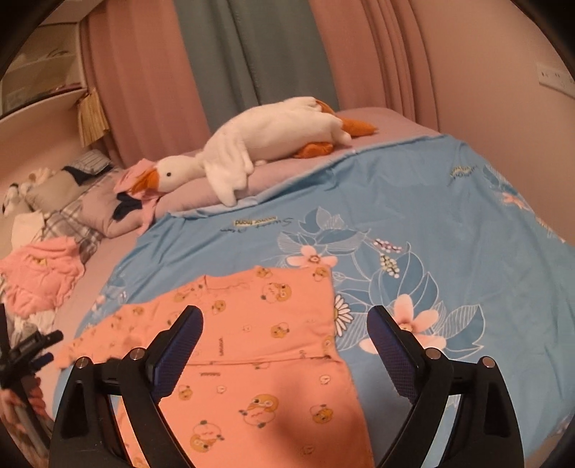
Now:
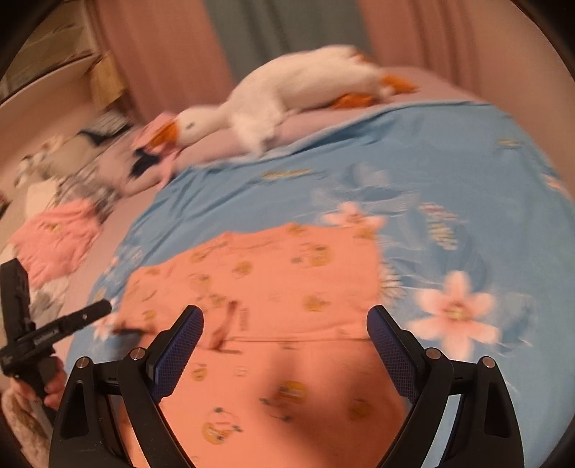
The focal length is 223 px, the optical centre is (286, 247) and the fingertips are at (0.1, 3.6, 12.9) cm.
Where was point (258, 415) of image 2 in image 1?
[238, 425]
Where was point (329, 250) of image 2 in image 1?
[292, 287]
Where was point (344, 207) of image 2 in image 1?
[304, 250]
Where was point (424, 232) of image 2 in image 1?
[375, 265]
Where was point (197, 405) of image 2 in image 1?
[185, 419]
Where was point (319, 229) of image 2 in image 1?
[283, 270]
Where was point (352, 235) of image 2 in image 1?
[311, 273]
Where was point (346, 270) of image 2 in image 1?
[306, 303]
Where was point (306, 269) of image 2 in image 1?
[272, 304]
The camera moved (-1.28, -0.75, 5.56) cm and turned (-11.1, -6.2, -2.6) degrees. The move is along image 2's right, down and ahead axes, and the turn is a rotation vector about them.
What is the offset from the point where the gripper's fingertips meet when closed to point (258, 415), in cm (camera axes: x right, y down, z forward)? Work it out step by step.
Match in image 1: (238, 425)
Lens distortion: too large to triangulate
Depth by eye: about 17.6 cm
Right of the camera: about -2.9 cm
Down from the camera: about 16.9 cm
From the fingertips = (right, down, depth) - fingertips = (-2.9, 16.9, 17.6) - (0.1, 3.6, 12.9) = (-3.0, 13.3, 4.7) cm
Between the fingers? no
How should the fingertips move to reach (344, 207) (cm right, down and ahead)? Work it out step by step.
Match in image 1: (304, 250)
Lens distortion: too large to triangulate
Depth by eye: about 34.9 cm
Right of the camera: about 9.3 cm
Down from the camera: about -6.5 cm
From the fingertips = (right, down, depth) - fingertips = (9.3, -6.5, 34.9) - (0.1, 3.6, 12.9) = (9.2, -10.1, 22.0) cm
Between the fingers? no
